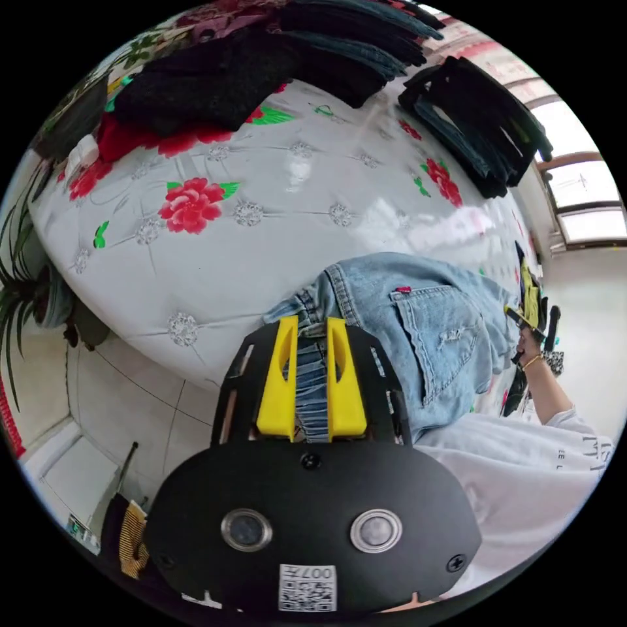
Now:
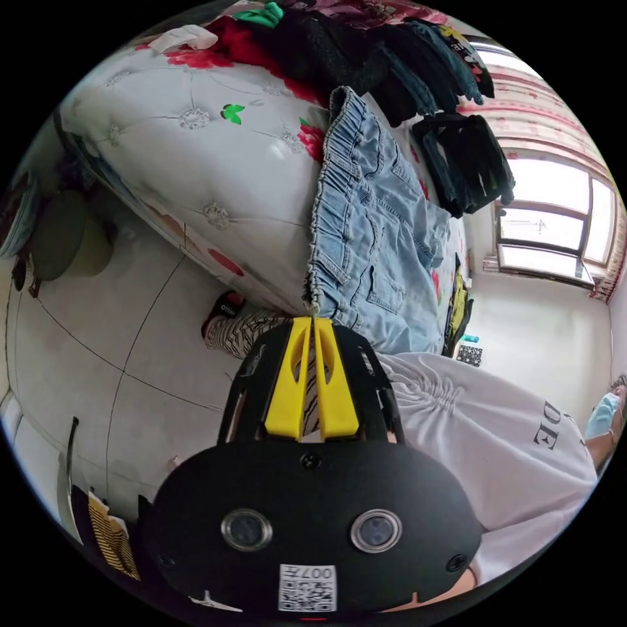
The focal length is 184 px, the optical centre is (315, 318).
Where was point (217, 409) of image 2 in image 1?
hidden
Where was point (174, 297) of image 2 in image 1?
hidden
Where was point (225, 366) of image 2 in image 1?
hidden
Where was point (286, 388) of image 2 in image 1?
moved
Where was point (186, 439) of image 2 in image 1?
hidden
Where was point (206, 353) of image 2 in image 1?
hidden
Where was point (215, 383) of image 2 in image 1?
hidden
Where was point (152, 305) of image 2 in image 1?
hidden
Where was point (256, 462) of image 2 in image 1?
on the gripper
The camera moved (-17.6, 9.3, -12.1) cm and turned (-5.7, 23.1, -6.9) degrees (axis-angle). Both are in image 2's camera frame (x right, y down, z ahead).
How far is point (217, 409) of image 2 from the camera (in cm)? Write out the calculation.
Same point in image 1: hidden, so can't triangulate
Depth by eye ≈ 91.9 cm
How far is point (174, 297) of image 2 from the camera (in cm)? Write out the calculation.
Same point in image 1: hidden, so can't triangulate
Depth by eye ≈ 71.9 cm
